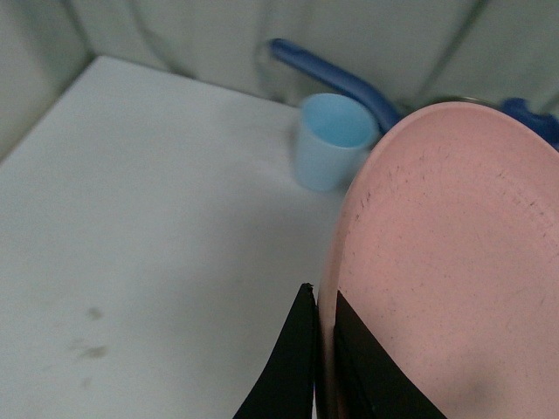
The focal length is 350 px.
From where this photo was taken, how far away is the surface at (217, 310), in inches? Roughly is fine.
12
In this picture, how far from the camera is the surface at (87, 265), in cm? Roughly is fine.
30
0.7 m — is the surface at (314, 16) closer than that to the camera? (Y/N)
Y
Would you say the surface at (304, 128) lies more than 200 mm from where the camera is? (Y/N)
Y
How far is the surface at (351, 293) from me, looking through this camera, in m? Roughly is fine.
0.12
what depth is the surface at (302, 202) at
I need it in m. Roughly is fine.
0.37
